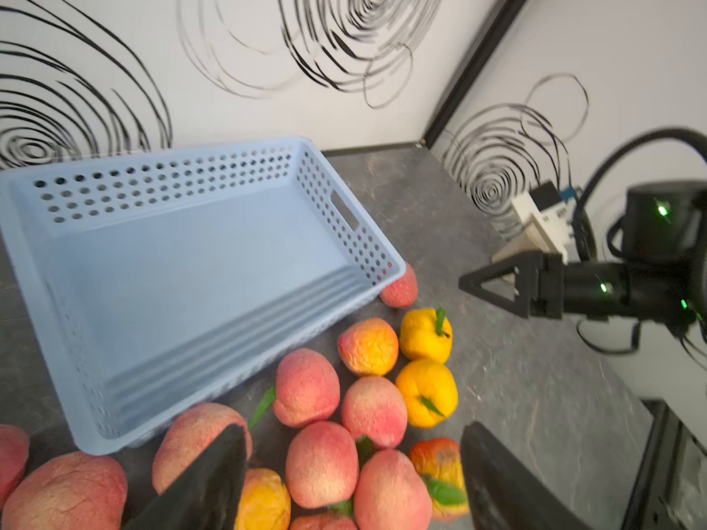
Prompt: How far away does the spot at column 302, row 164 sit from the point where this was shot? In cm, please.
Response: 47 cm.

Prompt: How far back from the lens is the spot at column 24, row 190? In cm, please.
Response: 27 cm.

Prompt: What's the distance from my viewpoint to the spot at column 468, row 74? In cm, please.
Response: 68 cm.

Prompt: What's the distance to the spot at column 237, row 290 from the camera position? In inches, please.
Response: 14 in.

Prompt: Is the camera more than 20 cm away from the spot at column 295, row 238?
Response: Yes.

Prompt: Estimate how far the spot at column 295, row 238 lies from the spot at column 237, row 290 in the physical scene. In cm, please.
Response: 12 cm.

